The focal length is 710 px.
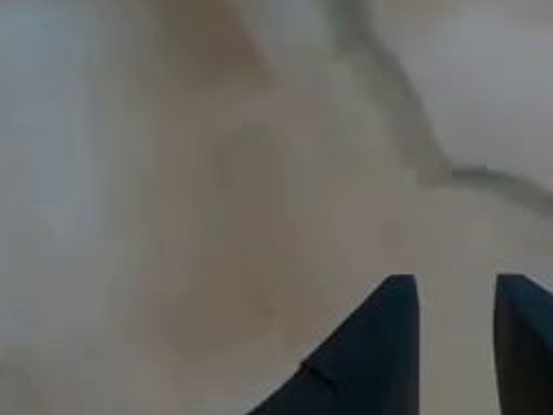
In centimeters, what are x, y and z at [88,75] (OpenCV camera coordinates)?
(-8.9, -6.4, 36.0)

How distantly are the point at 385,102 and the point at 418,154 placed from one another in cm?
4.1

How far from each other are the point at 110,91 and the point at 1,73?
2.34 inches

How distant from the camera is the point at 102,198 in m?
0.289

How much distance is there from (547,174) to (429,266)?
0.236 ft

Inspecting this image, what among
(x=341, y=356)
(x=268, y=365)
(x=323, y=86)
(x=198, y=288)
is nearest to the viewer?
(x=341, y=356)

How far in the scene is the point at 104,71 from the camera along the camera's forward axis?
36.2 centimetres

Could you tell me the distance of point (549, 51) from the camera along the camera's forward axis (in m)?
0.346

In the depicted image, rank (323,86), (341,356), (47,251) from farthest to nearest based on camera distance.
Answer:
(323,86), (47,251), (341,356)

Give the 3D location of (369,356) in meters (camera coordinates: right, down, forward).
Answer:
(0.010, 0.016, 0.075)

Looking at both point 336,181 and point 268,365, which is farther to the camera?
point 336,181

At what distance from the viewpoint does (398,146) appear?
0.298 meters

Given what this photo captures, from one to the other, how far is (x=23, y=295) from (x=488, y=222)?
6.46 inches

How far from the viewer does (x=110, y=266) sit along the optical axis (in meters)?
0.261

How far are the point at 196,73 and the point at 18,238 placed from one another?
0.399 feet

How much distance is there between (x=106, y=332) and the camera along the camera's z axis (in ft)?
0.785

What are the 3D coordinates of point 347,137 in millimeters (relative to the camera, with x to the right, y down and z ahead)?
(31, -30, 305)

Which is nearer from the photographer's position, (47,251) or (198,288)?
(198,288)

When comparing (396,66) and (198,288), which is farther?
(396,66)

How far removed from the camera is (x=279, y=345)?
228mm

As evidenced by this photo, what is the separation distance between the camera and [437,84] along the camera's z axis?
1.085 ft

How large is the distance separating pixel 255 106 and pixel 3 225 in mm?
115

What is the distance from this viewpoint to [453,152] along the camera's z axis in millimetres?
291
